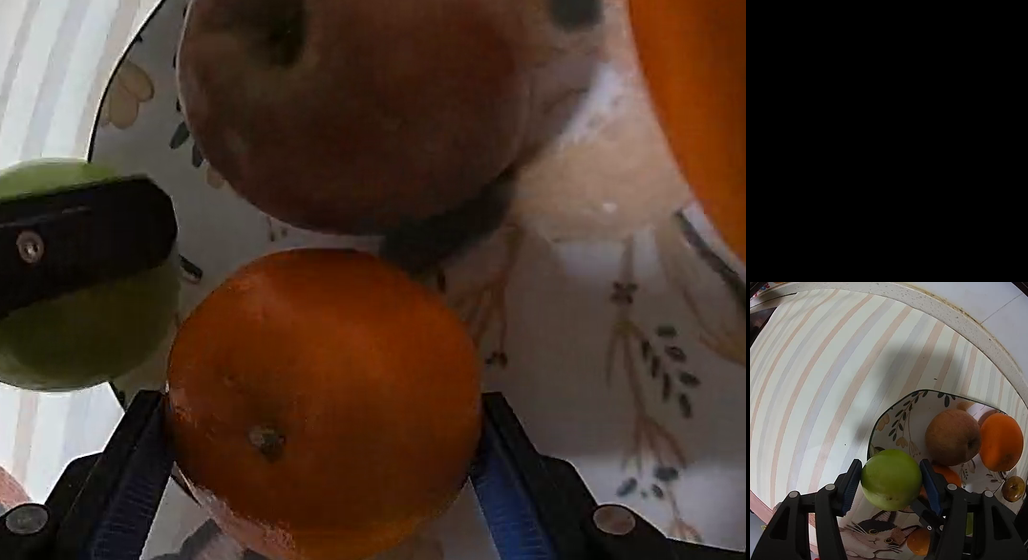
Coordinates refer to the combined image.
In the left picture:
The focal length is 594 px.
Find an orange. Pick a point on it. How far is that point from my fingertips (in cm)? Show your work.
Where the fingertips would meet: pixel (322, 414), depth: about 12.9 cm
Orange: pixel (323, 406), depth: about 9.0 cm
Ahead = object depth - fingertip depth = 9.0 - 12.9 = -3.9 cm
Right of the fingertips: about 0.0 cm
Down from the fingertips: about -1.2 cm
Straight-line distance = sqrt(ahead^2 + right^2 + down^2) = sqrt((-3.9)^2 + 0.0^2 + (-1.2)^2) = 4.1 cm
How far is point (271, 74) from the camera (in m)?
0.083
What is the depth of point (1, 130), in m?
0.249
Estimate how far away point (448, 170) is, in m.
0.093
